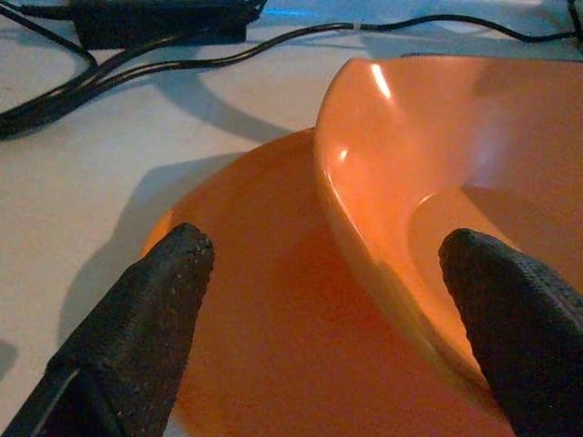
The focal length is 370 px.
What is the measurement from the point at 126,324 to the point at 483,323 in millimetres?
73

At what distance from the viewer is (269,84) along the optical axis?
11.28 inches

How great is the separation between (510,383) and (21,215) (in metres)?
0.201

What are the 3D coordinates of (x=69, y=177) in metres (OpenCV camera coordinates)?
(-0.118, -0.024, 0.194)

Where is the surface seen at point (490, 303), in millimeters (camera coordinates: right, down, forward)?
(43, 18, 80)

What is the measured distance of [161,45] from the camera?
0.286 meters

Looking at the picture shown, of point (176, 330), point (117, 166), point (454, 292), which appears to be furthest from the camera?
point (117, 166)

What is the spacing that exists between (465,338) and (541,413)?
1.09 inches

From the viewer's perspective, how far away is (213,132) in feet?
0.782

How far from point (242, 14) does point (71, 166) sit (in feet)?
0.638

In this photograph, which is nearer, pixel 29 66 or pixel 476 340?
pixel 476 340

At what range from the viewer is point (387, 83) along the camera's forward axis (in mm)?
162

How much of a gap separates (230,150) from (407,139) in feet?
0.358

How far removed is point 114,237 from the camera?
17.2 cm

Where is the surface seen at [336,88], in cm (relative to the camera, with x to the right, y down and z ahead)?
(1.6, -5.1, 13.9)

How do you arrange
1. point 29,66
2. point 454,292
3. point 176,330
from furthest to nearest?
1. point 29,66
2. point 454,292
3. point 176,330

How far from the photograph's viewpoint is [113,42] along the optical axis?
278mm

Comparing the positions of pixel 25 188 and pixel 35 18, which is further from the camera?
pixel 35 18

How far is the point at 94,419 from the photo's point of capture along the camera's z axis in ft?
0.183

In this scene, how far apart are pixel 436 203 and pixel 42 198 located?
0.193 m

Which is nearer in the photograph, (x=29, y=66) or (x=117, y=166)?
(x=117, y=166)

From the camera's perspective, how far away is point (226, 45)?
0.310 metres

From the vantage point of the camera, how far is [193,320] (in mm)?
85
